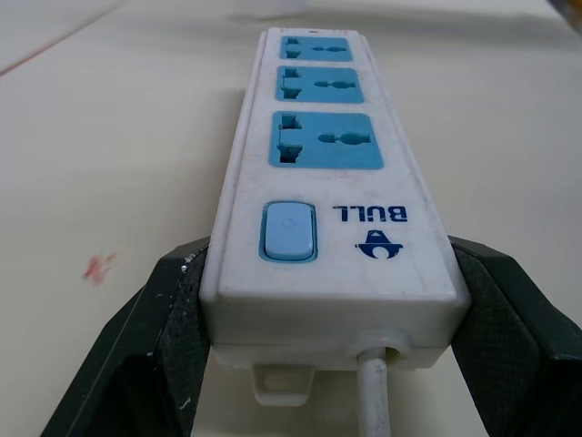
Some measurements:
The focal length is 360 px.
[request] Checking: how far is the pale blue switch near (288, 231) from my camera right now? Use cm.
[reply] The pale blue switch near (288, 231) sits about 8.4 centimetres away.
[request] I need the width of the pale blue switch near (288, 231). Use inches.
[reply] My estimate is 0.4 inches.
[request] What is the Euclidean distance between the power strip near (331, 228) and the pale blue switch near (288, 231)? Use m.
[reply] Approximately 0.011 metres.
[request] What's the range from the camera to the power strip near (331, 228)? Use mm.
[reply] I'd estimate 87 millimetres.
